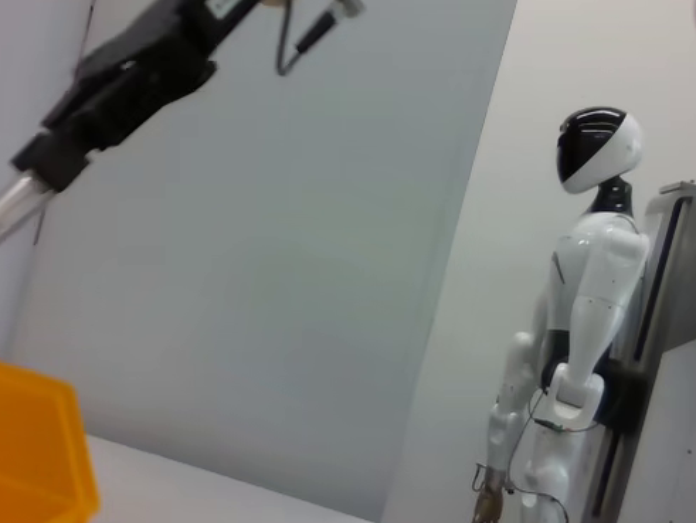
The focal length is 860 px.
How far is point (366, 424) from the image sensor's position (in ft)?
2.736

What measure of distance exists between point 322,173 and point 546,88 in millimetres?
1931

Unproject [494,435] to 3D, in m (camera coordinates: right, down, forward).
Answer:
(0.384, 0.462, 2.323)

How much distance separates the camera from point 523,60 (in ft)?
8.634

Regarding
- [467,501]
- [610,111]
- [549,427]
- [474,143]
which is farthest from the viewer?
[467,501]

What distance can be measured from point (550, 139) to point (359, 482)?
1.958 m

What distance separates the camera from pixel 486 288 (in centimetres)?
260.8

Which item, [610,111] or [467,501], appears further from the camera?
[467,501]

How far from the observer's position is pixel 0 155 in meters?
0.761

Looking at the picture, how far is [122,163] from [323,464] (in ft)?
1.180

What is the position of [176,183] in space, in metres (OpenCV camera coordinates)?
(-0.172, -0.078, 0.856)

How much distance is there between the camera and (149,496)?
2.279 feet

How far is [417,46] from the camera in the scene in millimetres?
823

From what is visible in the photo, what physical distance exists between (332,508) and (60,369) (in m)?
0.309

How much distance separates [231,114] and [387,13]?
0.584 ft

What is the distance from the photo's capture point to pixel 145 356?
863mm

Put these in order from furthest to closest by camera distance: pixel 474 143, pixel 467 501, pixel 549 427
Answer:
pixel 467 501 → pixel 549 427 → pixel 474 143

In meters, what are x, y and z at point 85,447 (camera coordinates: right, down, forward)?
(-0.151, 0.107, 0.492)

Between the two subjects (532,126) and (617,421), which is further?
(532,126)

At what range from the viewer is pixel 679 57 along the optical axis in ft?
8.490

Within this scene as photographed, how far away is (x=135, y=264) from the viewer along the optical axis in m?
0.863

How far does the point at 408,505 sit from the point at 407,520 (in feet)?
0.150

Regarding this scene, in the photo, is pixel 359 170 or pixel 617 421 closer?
pixel 359 170
